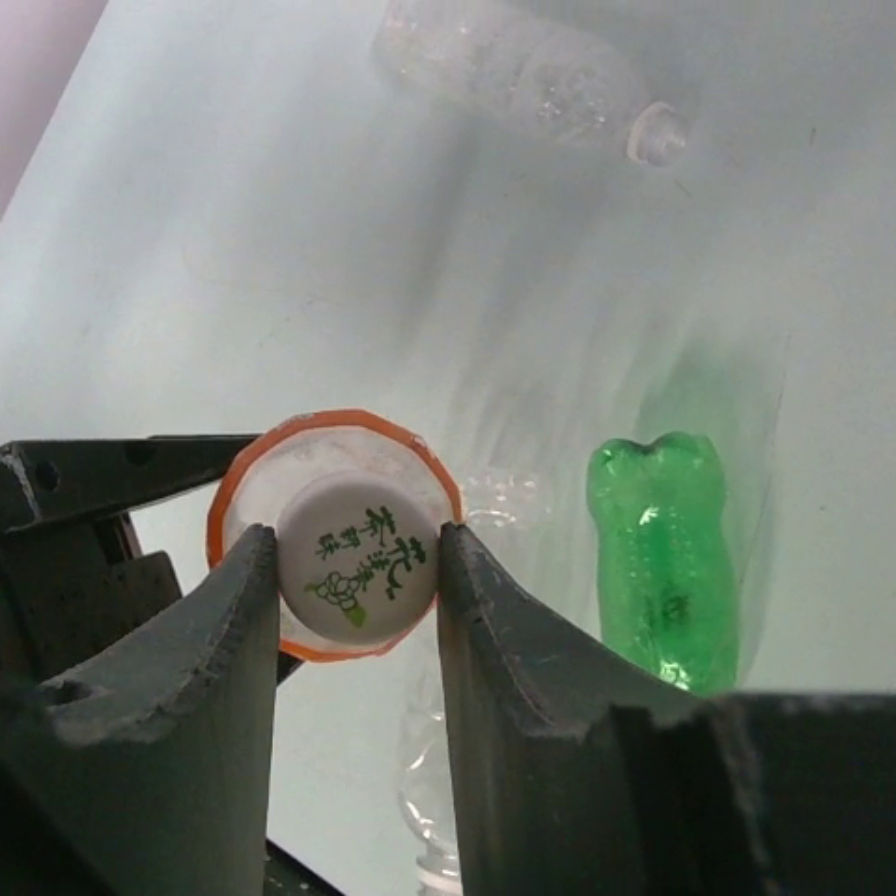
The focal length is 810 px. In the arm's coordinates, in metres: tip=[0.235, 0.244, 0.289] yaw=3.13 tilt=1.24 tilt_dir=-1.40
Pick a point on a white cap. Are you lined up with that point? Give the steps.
White cap: at (359, 532)
Going straight down, the gripper lands at: (359, 545)
Error right in the picture: about 0.006 m
Error up in the picture: about 0.000 m
Picture right, in the arm's axes = (cos(yaw), sin(yaw)) = (cos(3.13), sin(3.13)) = (-1.000, 0.012)
Picture up, in the arm's axes = (-sin(yaw), cos(yaw)) = (-0.012, -1.000)
Move = error right * picture right + error up * picture up = 0.006 * (-1.000, 0.012) + 0.000 * (-0.012, -1.000) = (-0.006, 0.000) m
Target = tip + move = (0.235, 0.244) + (-0.006, 0.000) = (0.229, 0.244) m
Length of the move = sqrt((-0.006)^2 + 0.000^2) = 0.006 m
Lined up (within 0.02 m)? 0.006 < 0.02, so yes
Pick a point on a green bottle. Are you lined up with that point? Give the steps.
Green bottle: at (656, 484)
Going straight down, the gripper lands at: (359, 545)
Error right in the picture: about 0.024 m
Error up in the picture: about 0.064 m
Picture right, in the arm's axes = (cos(yaw), sin(yaw)) = (cos(3.13), sin(3.13)) = (-1.000, 0.012)
Picture up, in the arm's axes = (-sin(yaw), cos(yaw)) = (-0.012, -1.000)
Move = error right * picture right + error up * picture up = 0.024 * (-1.000, 0.012) + 0.064 * (-0.012, -1.000) = (-0.025, -0.064) m
Target = tip + move = (0.235, 0.244) + (-0.025, -0.064) = (0.210, 0.180) m
Length of the move = sqrt((-0.025)^2 + (-0.064)^2) = 0.069 m
Lined up (within 0.02 m)? 0.069 >= 0.02, so no
